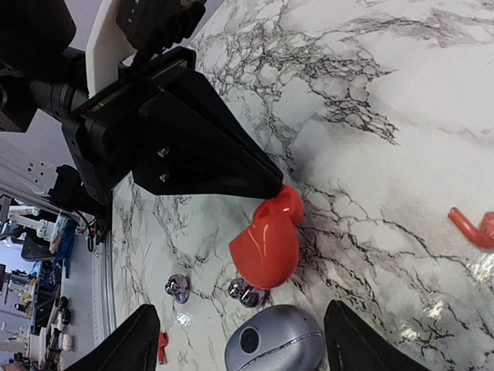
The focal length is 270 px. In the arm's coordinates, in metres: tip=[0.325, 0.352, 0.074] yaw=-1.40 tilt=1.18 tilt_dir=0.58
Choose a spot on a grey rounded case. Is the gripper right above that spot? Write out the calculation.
Grey rounded case: at (282, 339)
Spot straight below the gripper: (302, 319)
Error right in the image ≈ -0.009 m
Error up in the image ≈ -0.010 m
Image right, in the arm's axes = (cos(yaw), sin(yaw)) = (cos(-1.40), sin(-1.40)) = (0.170, -0.985)
Image up, in the arm's axes = (-sin(yaw), cos(yaw)) = (0.985, 0.170)
Move = error right × image right + error up × image up = -0.009 × (0.170, -0.985) + (-0.010) × (0.985, 0.170) = (-0.011, 0.007) m
Goal = tip + move = (0.325, 0.352) + (-0.011, 0.007) = (0.314, 0.359) m
Distance to move = √((-0.011)² + 0.007²) = 0.013 m
Lined up (within 0.02 m)? 0.013 < 0.02, so yes
